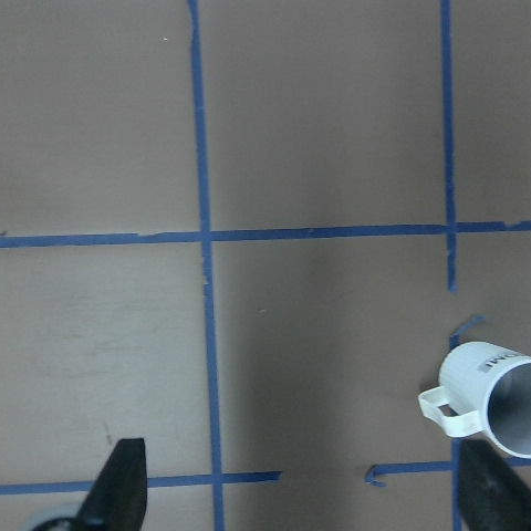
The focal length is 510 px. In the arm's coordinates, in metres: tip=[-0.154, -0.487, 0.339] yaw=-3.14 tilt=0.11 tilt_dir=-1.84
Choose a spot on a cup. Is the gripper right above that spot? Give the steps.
Cup: at (510, 395)
Spot straight below the gripper: (264, 324)
Gap right in the picture ≈ 0.247 m
Gap up in the picture ≈ -0.078 m
Picture right, in the arm's axes = (cos(yaw), sin(yaw)) = (cos(-3.14), sin(-3.14)) = (-1.000, -0.002)
Picture up, in the arm's axes = (-sin(yaw), cos(yaw)) = (0.002, -1.000)
Move = gap right * picture right + gap up * picture up = 0.247 * (-1.000, -0.002) + (-0.078) * (0.002, -1.000) = (-0.247, 0.078) m
Goal = tip + move = (-0.154, -0.487) + (-0.247, 0.078) = (-0.401, -0.409) m
Length of the move = sqrt((-0.247)^2 + 0.078^2) = 0.259 m
Lined up (within 0.02 m)? 0.259 >= 0.02, so no
